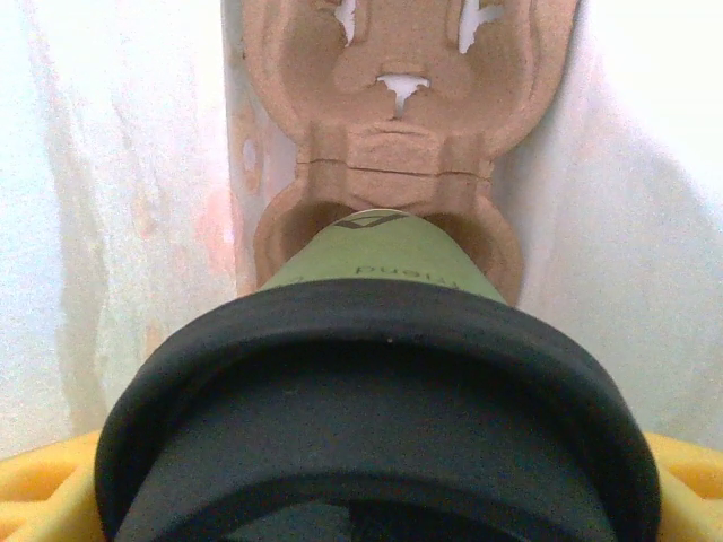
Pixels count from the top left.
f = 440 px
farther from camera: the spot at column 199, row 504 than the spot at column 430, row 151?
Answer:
no
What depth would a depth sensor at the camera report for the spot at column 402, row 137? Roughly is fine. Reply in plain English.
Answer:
I'd say 145 mm.
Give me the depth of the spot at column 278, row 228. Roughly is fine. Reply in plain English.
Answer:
It's about 155 mm away.
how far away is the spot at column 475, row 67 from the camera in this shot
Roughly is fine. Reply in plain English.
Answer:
Somewhere near 144 mm.
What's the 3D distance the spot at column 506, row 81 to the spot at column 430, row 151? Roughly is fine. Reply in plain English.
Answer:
My estimate is 32 mm.
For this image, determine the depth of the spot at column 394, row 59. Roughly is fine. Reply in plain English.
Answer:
The depth is 144 mm.
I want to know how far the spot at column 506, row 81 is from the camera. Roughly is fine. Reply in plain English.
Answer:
I'd say 141 mm.
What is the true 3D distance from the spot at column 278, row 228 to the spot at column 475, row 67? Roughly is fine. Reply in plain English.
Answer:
Best guess: 85 mm.
